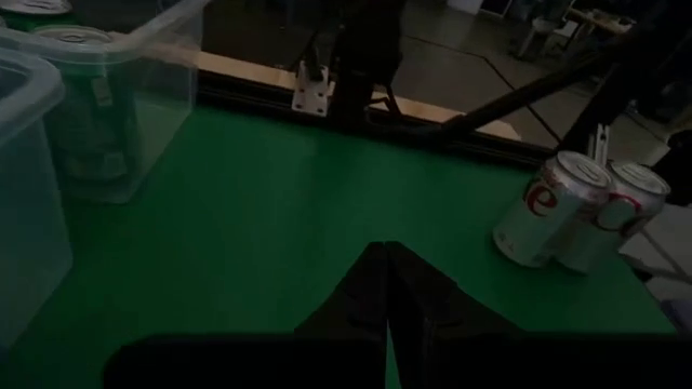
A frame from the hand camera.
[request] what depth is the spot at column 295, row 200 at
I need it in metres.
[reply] 0.382m.
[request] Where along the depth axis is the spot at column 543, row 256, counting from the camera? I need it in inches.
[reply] 14.7in.
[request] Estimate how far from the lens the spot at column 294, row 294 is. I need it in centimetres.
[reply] 29.4cm.
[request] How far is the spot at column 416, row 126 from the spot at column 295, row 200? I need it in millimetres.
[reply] 266mm.
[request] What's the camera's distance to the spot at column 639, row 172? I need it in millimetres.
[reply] 352mm.
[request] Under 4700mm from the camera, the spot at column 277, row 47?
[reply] Yes.
